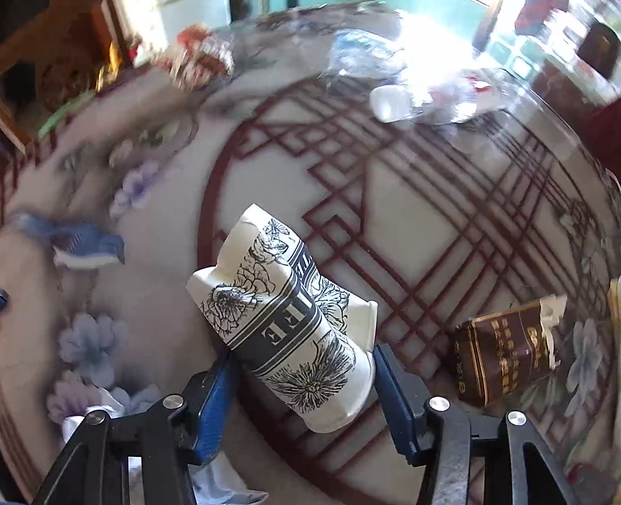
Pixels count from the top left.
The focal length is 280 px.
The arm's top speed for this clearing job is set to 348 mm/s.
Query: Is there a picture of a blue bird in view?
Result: Yes, on the left side
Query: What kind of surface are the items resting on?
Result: A decorated tabletop with a cloudy, glossy surface
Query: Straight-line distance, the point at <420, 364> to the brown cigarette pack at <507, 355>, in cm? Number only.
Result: 5.0
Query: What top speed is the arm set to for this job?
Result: The arm's top speed is set to 348 mm/s.
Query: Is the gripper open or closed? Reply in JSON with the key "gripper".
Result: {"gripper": "open"}
